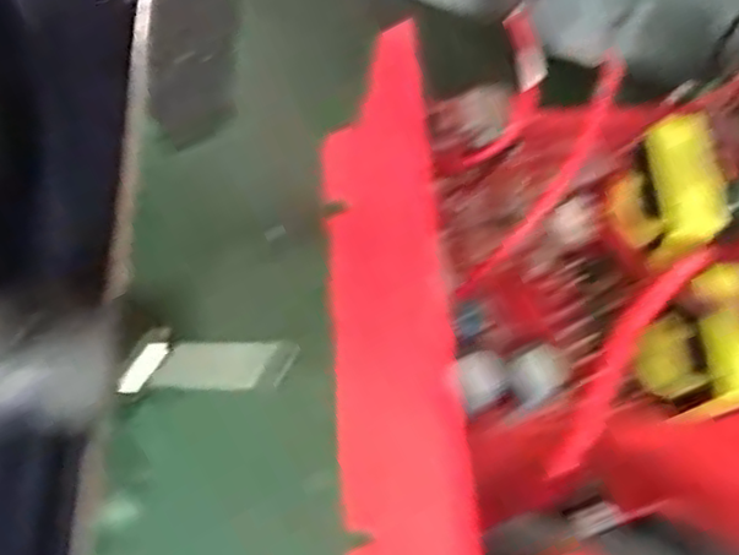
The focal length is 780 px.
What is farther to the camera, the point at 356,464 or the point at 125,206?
the point at 125,206

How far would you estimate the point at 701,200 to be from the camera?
219 millimetres

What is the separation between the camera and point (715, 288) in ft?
0.685

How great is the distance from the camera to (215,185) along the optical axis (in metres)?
0.270

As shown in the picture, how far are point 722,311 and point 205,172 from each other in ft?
0.551

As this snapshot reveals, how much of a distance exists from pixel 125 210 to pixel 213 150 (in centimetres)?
3.7

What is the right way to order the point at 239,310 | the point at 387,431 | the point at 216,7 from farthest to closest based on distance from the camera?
the point at 216,7, the point at 239,310, the point at 387,431

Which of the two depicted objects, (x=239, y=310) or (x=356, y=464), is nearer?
(x=356, y=464)

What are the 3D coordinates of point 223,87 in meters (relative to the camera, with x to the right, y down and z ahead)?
(-0.053, -0.068, 0.282)

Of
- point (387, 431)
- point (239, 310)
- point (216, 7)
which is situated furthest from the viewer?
point (216, 7)

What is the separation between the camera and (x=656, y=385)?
0.218m

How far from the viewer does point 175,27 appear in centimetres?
28.9

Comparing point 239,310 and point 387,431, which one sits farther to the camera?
point 239,310

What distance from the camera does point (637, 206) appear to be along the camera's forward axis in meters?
0.227

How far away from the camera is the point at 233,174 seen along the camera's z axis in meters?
0.271

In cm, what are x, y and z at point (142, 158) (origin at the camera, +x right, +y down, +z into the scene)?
(-8.0, -4.1, 27.1)

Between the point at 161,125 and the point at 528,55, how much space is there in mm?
126

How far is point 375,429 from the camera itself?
21.5 cm

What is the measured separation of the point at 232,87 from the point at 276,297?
0.081m

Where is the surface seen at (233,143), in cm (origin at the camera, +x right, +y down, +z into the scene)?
(-4.8, -4.6, 27.5)

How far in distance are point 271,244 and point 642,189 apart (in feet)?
0.382

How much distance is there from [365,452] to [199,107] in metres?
0.139

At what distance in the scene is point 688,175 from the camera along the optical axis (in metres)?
0.221
